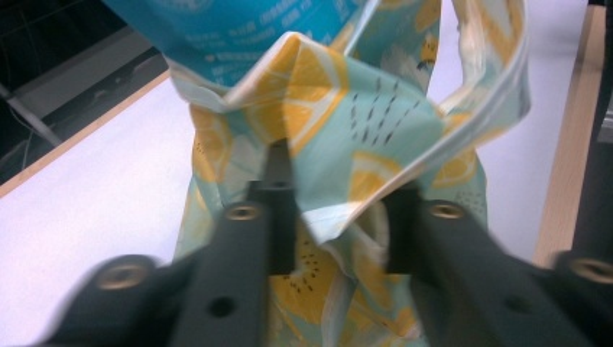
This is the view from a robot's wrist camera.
Q1. From the camera, how far is point x=84, y=96?
A1. 1553mm.

Q2. Report the depth value at point x=404, y=246.
A2. 88mm.

Q3. Which is further off, point x=564, y=107 or point x=109, y=31?
A3. Point x=109, y=31.

Q4. Find the real distance, not the image one, between point x=169, y=148 and point x=136, y=48.
A4. 1629mm.

Q5. From the camera's point of view, is point x=136, y=48 or point x=307, y=211 farther away?
A5. Point x=136, y=48.

